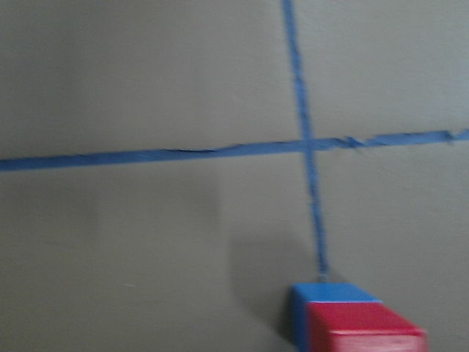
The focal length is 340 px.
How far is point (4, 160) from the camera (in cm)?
26.9
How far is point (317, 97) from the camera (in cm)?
28.8
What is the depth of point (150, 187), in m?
0.274
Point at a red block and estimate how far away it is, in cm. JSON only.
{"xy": [341, 326], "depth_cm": 18.4}
